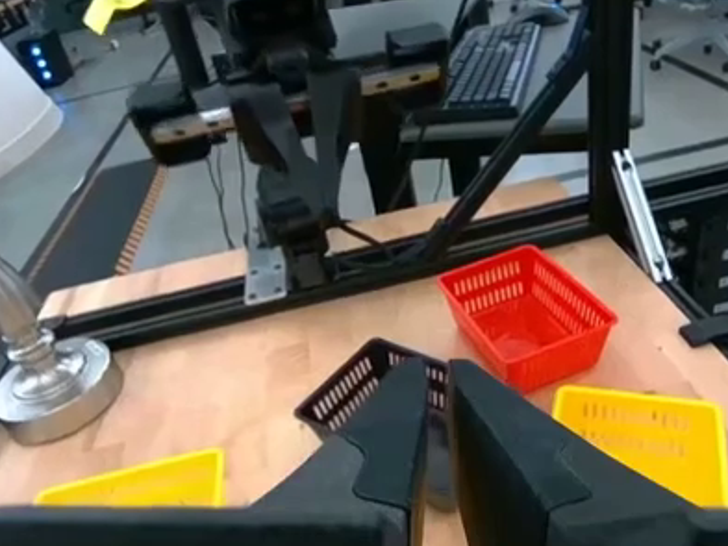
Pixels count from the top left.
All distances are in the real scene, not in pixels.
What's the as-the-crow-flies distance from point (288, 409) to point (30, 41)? 268.1 inches
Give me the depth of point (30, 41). 238.3 inches
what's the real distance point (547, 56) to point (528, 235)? 17.4 inches
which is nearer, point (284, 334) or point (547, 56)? point (284, 334)
